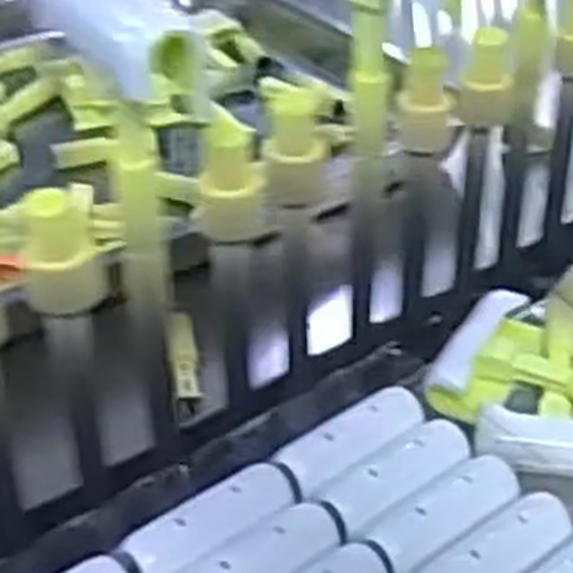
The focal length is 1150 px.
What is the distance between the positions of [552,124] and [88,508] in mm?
311

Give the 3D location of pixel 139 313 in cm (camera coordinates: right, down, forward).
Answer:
(-5.9, 1.1, 47.9)

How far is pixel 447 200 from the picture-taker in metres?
0.583

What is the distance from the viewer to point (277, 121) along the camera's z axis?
489mm

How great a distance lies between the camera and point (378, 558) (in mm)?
479

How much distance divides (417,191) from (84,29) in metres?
0.212

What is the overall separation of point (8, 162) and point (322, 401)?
36.3cm

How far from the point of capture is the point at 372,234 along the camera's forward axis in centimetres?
56.1

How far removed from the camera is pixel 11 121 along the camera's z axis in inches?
34.36

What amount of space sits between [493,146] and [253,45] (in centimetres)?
42.7

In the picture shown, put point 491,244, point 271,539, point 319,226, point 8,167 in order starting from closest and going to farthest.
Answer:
point 271,539 → point 319,226 → point 491,244 → point 8,167

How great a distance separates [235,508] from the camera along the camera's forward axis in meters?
0.505

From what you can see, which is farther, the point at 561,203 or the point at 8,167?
the point at 8,167

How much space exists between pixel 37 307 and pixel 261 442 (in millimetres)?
151

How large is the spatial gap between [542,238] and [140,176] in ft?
0.960

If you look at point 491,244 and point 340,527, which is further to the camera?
point 491,244

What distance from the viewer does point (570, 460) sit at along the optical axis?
0.552 meters

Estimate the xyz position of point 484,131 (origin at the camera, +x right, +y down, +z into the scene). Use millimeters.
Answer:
(101, -79, 580)

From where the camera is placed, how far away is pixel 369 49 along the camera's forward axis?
19.25 inches

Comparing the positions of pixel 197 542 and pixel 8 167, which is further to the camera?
pixel 8 167

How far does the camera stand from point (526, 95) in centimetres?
58.4

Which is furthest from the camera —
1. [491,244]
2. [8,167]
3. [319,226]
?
[8,167]

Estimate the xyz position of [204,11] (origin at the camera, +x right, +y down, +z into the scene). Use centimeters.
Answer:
(-6.7, -23.4, 101.1)
